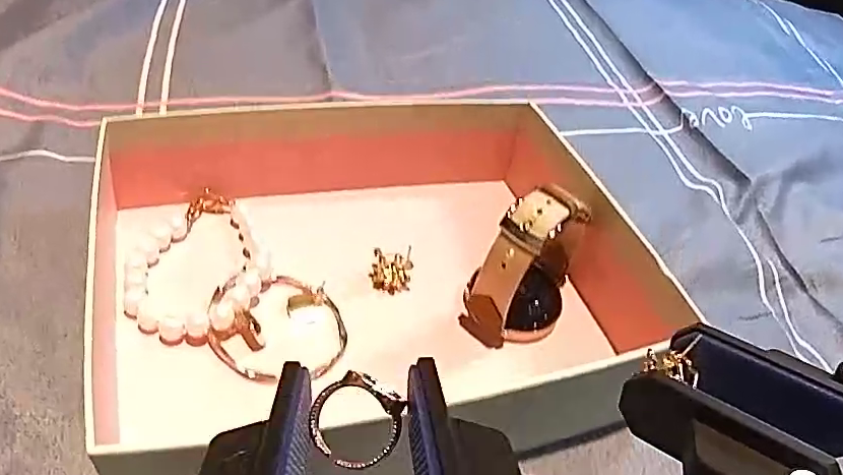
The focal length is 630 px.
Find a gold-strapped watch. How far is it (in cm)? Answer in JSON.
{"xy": [541, 227], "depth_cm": 21.5}
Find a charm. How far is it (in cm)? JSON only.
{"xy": [389, 273], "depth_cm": 25.8}
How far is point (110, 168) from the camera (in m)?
0.250
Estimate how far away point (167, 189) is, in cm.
26.8
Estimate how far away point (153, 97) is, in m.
0.331
